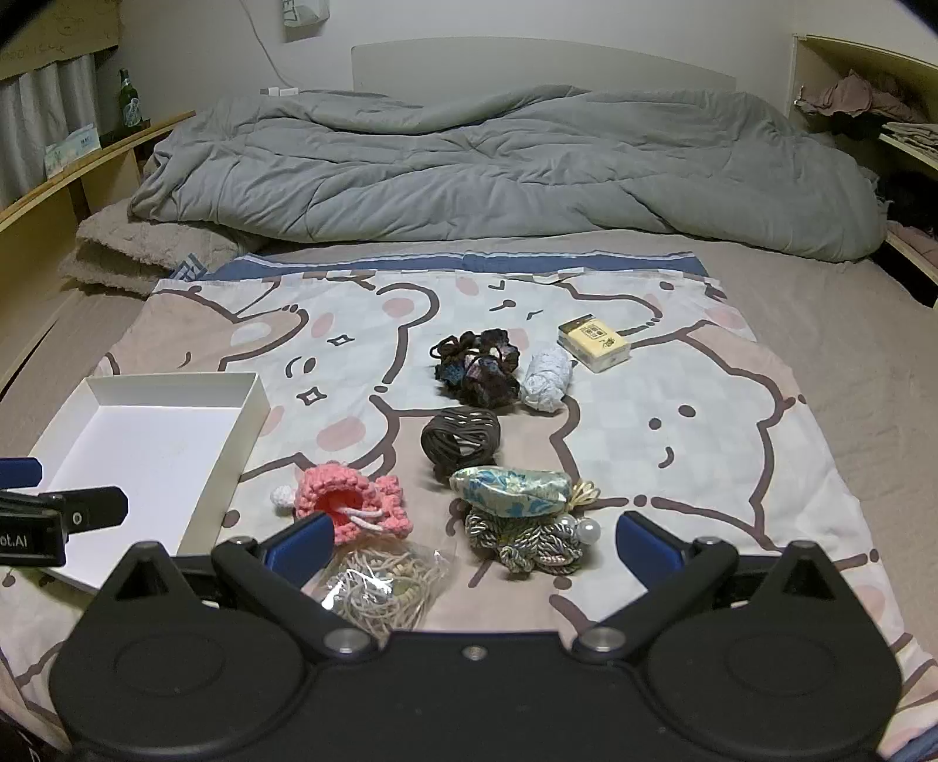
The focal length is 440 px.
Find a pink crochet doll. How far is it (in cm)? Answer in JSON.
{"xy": [359, 506], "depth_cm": 28.1}
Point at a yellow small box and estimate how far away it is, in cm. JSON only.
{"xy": [584, 337], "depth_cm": 48.1}
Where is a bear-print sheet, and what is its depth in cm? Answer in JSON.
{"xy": [702, 435], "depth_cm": 39.5}
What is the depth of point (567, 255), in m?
0.687
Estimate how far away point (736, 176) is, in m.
0.764
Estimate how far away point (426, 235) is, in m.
0.753
